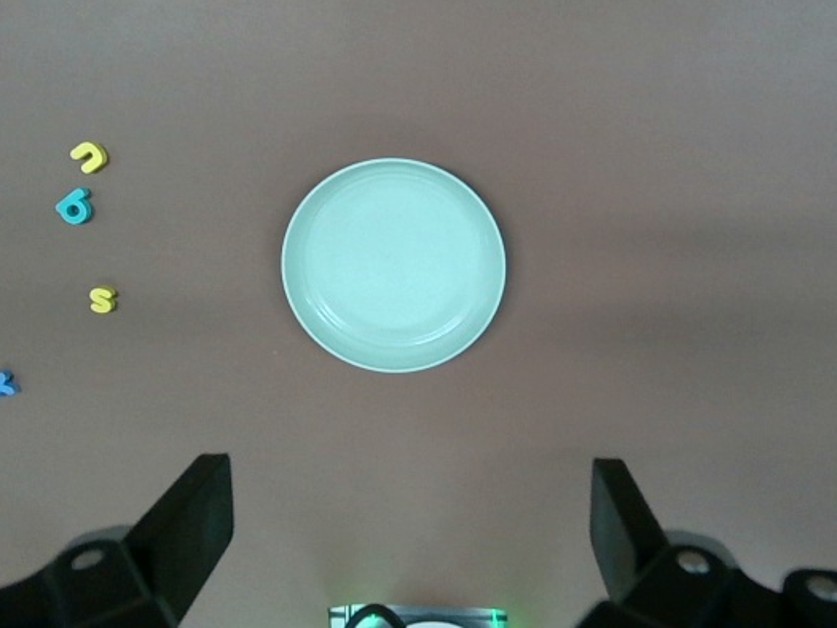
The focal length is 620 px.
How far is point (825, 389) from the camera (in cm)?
61.4
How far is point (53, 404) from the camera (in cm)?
61.0
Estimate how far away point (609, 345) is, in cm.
59.9
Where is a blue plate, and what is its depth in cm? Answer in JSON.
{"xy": [392, 254], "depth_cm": 56.8}
